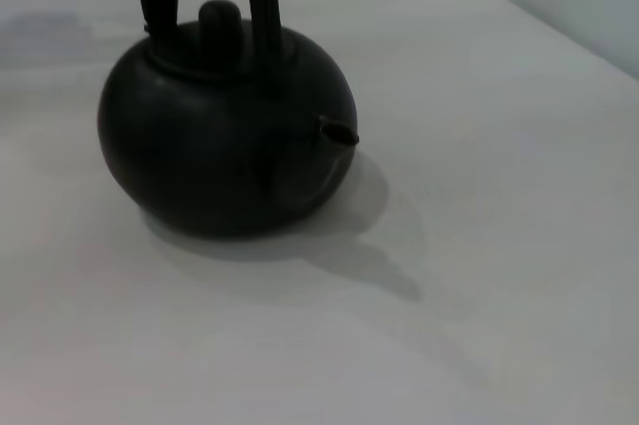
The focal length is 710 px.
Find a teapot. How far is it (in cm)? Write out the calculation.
Pixel: (225, 135)
Edges: (98, 108), (356, 108)
Apparent size = 356 - 98 = 258 px
True size ≈ 12.5 cm
Distance from the camera = focal length * true size / apparent size = 710 * 12.5 / 258 = 34.4 cm
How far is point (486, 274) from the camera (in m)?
0.360
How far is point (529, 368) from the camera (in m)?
0.312
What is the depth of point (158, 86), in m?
0.325
